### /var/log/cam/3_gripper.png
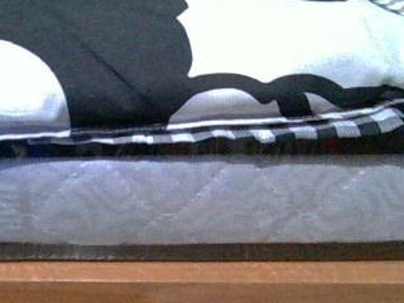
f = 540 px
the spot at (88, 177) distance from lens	27 cm.
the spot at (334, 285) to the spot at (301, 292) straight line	2 cm.
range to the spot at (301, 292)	28 cm.
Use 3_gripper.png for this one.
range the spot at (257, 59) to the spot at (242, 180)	6 cm.
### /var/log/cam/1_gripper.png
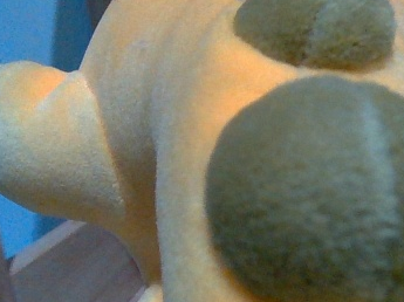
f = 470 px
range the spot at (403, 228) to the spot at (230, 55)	3 cm.
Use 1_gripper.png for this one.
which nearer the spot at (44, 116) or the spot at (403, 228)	The spot at (403, 228).
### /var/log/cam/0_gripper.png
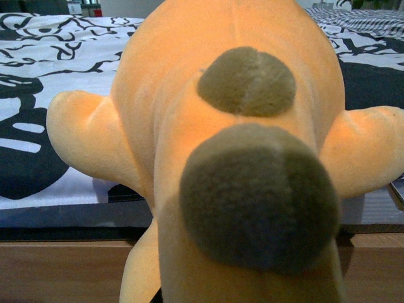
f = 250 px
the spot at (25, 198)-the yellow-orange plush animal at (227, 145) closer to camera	The yellow-orange plush animal at (227, 145).
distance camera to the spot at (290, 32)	11 cm.
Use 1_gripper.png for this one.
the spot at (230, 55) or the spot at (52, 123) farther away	The spot at (52, 123).
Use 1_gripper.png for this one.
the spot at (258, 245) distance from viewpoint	5 cm.
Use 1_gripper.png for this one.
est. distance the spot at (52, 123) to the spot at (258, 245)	8 cm.
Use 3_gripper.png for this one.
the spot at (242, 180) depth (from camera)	28 cm.
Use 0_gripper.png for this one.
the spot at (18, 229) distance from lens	24 cm.
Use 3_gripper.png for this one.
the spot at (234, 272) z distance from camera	29 cm.
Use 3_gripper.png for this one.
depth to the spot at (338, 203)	30 cm.
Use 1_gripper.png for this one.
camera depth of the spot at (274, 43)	6 cm.
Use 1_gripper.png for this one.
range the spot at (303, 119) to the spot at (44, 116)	8 cm.
